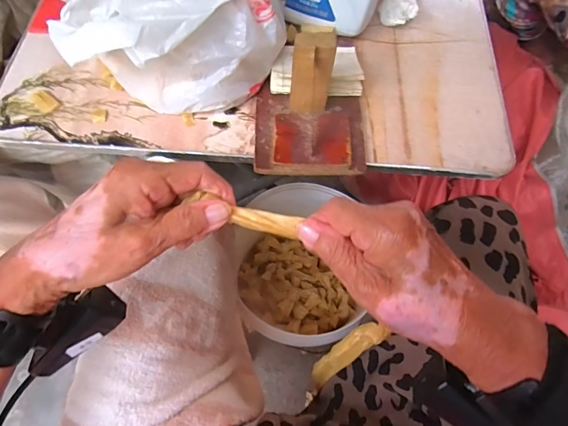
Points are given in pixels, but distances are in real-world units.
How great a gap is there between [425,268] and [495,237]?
22.9 cm

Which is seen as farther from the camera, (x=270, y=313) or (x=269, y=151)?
(x=270, y=313)

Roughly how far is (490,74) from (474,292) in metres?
0.386

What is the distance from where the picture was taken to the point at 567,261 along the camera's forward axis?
2.678 feet

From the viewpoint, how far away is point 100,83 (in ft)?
1.545

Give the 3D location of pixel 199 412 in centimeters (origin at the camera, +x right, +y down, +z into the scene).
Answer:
(-7.5, 17.8, 34.6)

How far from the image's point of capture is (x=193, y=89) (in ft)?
1.374

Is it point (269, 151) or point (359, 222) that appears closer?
point (359, 222)

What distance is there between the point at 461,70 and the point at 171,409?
1.628 ft

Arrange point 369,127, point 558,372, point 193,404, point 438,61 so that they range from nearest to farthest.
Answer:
point 558,372, point 193,404, point 369,127, point 438,61

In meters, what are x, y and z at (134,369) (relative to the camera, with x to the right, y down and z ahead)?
(-0.128, 0.133, 0.331)

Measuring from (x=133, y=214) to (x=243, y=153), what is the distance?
0.224 meters

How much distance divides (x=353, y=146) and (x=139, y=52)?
228 millimetres

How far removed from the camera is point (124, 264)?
21.6cm

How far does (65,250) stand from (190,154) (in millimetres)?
237

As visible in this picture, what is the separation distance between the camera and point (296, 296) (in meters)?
0.696

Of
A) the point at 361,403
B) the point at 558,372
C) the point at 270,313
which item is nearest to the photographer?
the point at 558,372

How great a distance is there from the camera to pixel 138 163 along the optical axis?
0.220 metres

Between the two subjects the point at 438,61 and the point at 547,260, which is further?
the point at 547,260

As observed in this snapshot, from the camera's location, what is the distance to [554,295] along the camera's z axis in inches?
32.20

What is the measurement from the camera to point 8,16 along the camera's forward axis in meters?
0.632

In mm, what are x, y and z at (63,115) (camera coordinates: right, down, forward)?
(-255, -113, 449)

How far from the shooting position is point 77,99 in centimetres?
45.8
